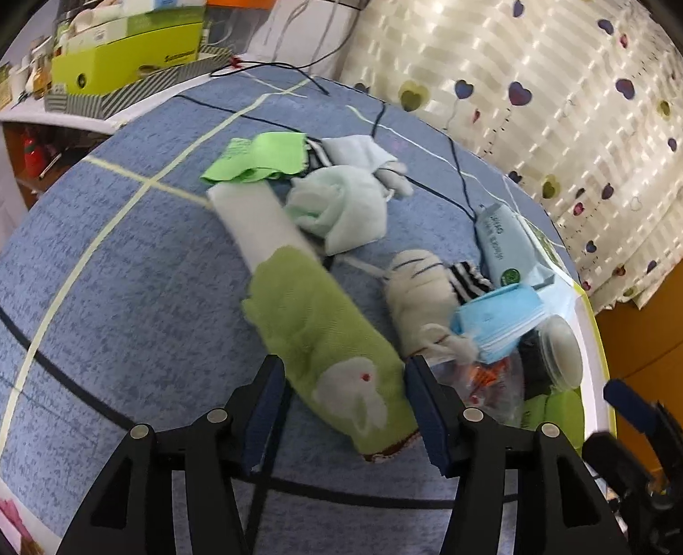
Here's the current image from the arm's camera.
please estimate depth for the blue face mask located at [500, 320]

Around 0.136 m.

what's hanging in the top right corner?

cream curtain with hearts

If I'm looking through this camera, how far away is the cream striped sock located at [419, 295]?

The camera is 0.165 m from the cream striped sock located at [419, 295].

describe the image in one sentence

A black two-fingered gripper is over a blue surface marked with lines, with socks, cloths and a face mask scattered on it and a heart-patterned curtain behind.

From the camera's point of view, is the bright green cloth located at [258, 158] or the blue checked bedspread located at [119, 268] farther away?

My answer is the bright green cloth.

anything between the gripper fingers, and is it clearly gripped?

green sock with a white rabbit, not clearly gripped

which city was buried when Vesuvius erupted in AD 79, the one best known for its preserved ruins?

It was Pompeii.

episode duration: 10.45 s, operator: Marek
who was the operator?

Marek

Between the rolled pale-green sock located at [339, 209] and the spot at [250, 389], what's closest to the camera?

That's the spot at [250, 389].

